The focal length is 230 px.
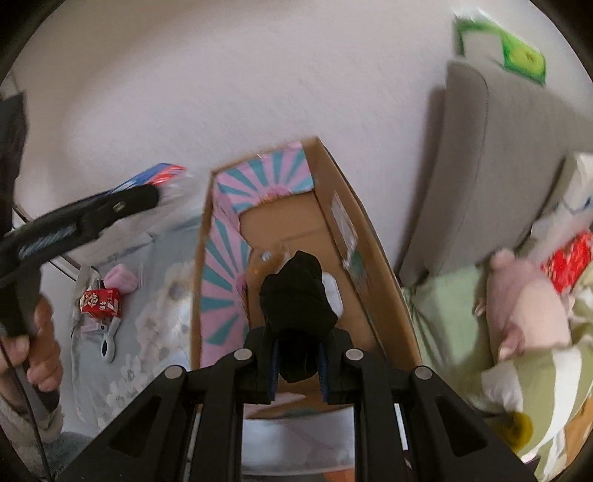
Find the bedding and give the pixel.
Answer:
(445, 326)

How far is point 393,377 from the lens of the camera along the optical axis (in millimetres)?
69

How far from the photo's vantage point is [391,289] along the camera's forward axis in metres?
0.145

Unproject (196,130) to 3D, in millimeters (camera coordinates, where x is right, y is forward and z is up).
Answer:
(-119, 231, 149)

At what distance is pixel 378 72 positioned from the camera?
19.4 centimetres

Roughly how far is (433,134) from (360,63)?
0.160 metres

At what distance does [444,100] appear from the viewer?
0.218 metres

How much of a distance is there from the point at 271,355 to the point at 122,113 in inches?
12.15

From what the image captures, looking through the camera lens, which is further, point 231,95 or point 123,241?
point 123,241

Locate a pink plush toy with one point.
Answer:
(519, 315)

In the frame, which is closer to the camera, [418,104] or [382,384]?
[382,384]

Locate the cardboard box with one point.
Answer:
(374,252)

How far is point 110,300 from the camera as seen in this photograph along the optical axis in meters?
0.302

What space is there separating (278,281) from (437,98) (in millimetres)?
326

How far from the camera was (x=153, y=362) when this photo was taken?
0.884ft

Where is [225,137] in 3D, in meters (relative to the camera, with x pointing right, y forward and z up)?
(-0.086, 0.248, 0.142)

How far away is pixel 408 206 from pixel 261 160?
288 mm

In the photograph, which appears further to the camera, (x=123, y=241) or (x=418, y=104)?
(x=123, y=241)

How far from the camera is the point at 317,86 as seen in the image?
0.689 ft

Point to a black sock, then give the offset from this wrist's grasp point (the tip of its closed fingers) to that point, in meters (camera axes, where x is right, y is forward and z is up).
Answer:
(297,293), offset (0.000, -0.034, 0.020)

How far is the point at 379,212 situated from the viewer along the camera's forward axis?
39.8 cm

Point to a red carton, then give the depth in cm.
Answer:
[101,302], 29.8 cm
